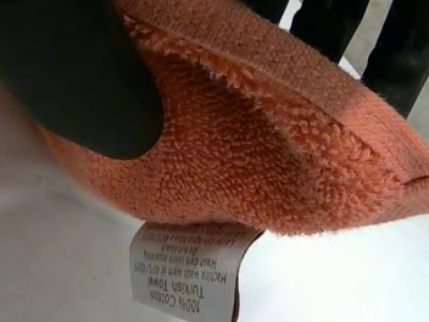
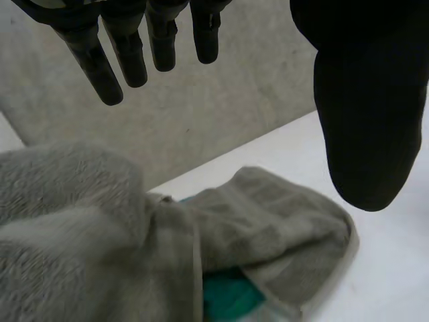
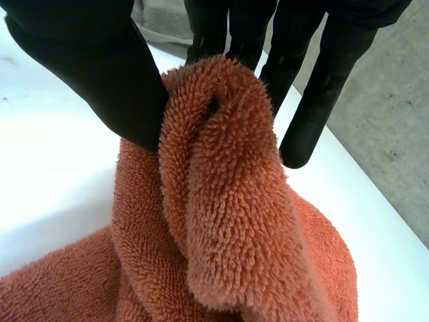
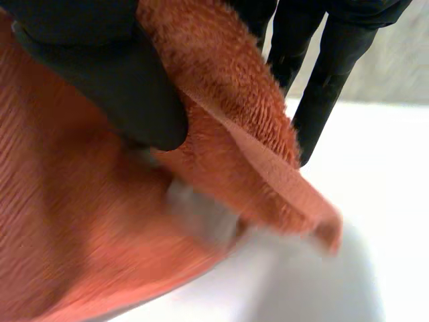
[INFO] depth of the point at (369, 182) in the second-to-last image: 24.7 inches
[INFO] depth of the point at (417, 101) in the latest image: 19.6 inches
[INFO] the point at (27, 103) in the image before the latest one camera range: 9.5 inches
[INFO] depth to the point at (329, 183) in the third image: 19.5 inches
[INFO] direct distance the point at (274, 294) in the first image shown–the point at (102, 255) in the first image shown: 4.4 inches
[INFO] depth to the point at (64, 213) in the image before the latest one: 8.3 inches
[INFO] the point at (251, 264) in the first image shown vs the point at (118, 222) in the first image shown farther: The point at (251, 264) in the first image shown
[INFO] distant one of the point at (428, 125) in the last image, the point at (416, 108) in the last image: The point at (416, 108) in the last image
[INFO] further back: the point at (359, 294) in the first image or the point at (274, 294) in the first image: The point at (359, 294) in the first image
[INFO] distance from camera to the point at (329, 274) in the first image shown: 12.8 inches
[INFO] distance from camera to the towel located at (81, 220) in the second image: 6.9 inches
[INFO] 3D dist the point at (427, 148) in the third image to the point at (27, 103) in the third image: 28.1 inches
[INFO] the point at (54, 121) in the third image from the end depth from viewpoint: 24.4 inches
